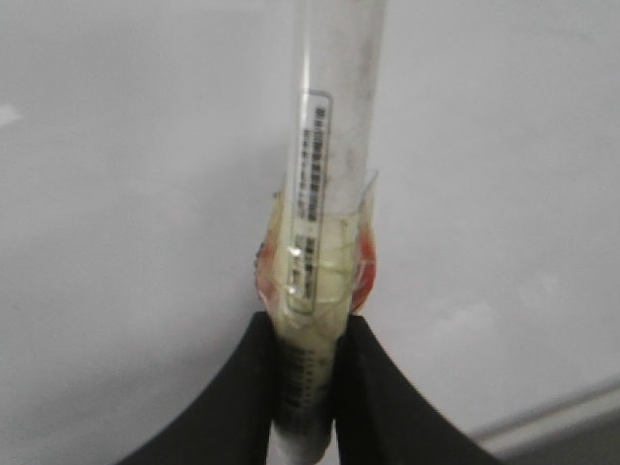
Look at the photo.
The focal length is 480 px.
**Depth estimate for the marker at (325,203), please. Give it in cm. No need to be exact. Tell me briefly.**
Maybe 9 cm.

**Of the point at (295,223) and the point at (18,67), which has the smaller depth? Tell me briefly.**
Going with the point at (295,223).

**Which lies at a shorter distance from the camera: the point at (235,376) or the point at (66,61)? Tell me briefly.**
The point at (235,376).

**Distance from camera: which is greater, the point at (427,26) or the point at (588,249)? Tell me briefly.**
The point at (588,249).

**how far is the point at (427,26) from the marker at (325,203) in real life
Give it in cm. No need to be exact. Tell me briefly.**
Estimated: 9 cm.

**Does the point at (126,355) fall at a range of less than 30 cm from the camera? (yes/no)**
Yes.

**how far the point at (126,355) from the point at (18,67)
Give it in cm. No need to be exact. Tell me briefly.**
Around 10 cm, point to point.

